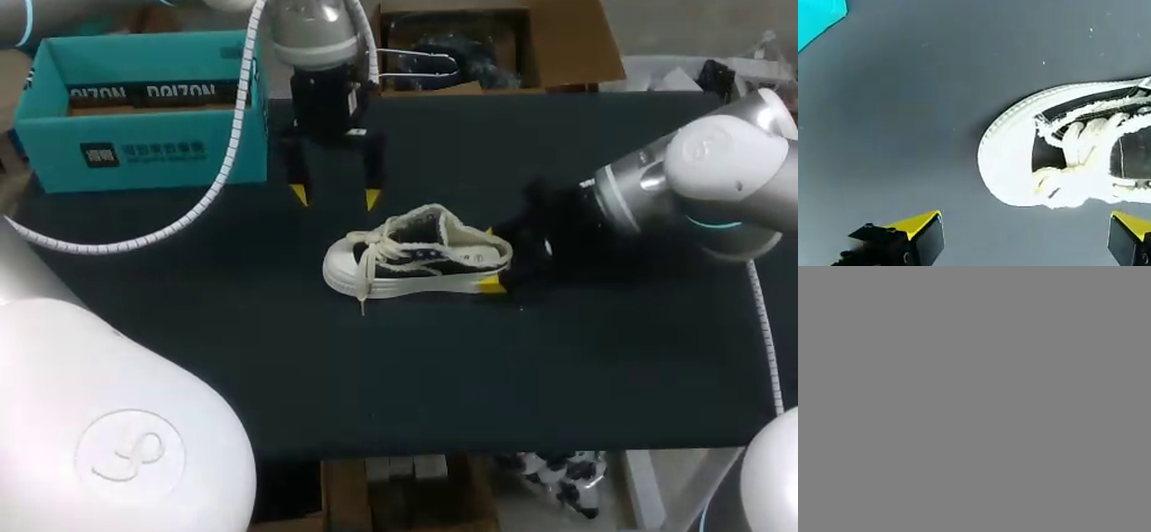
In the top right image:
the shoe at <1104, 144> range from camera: 14.3 cm
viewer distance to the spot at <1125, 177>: 14.6 cm
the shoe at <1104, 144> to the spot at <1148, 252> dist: 9.7 cm
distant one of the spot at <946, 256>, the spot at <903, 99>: the spot at <946, 256>
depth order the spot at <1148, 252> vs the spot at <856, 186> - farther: the spot at <856, 186>
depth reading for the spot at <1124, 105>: 15.3 cm
